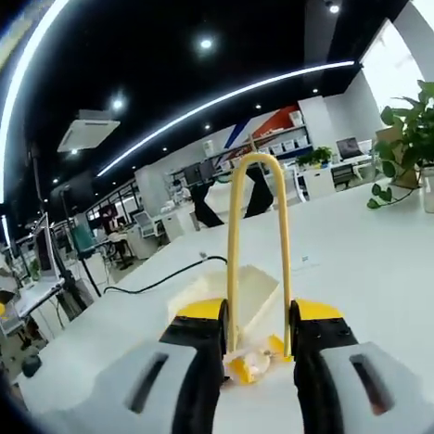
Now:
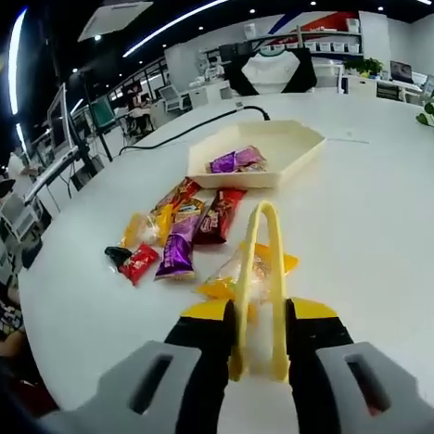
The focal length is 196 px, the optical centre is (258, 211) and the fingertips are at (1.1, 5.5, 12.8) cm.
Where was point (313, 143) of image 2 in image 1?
[271, 289]
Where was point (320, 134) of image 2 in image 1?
[275, 279]
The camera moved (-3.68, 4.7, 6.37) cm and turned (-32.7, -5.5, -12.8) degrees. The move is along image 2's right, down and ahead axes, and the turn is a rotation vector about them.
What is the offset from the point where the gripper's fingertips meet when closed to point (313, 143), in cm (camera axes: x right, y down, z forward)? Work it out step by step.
Match in image 1: (271, 289)
Lens distortion: too large to triangulate
Estimated depth ≈ 26.7 cm
Right of the camera ≈ 8.1 cm
Down from the camera ≈ -10.1 cm
From the fingertips = (right, down, depth) - fingertips = (8.1, -10.1, 26.7) - (1.1, 5.5, 12.8) = (7.0, -15.6, 13.9) cm
Between the fingers? no
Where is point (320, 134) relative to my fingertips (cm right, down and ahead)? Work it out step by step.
Match in image 1: (275, 279)
Lens distortion: too large to triangulate
Estimated depth ≈ 26.2 cm
Right of the camera ≈ 9.1 cm
Down from the camera ≈ -11.3 cm
From the fingertips = (right, down, depth) - fingertips = (9.1, -11.3, 26.2) - (1.1, 5.5, 12.8) = (8.0, -16.8, 13.4) cm
Between the fingers? no
